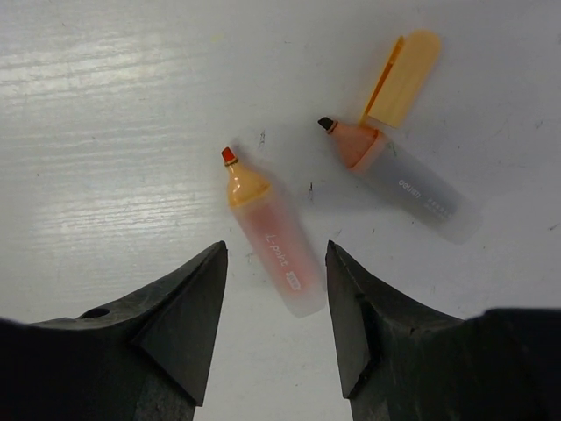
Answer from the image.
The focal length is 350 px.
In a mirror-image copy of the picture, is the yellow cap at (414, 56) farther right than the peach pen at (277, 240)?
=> no
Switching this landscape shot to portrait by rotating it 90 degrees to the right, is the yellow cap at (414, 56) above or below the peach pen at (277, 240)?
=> below
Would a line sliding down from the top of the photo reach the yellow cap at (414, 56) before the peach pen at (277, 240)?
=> yes
